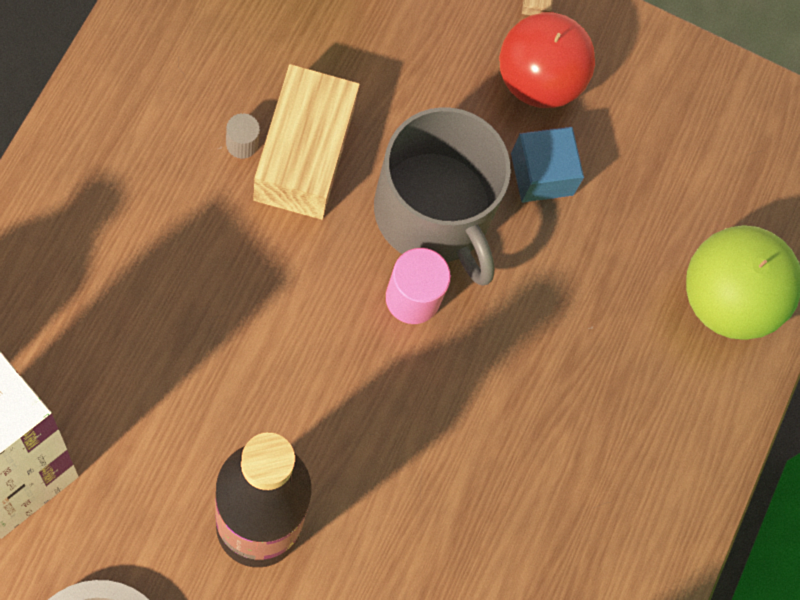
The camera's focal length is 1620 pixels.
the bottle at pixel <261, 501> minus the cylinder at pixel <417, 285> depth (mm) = -182
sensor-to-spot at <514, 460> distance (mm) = 1178
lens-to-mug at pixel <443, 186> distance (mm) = 1232
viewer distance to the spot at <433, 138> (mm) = 1210
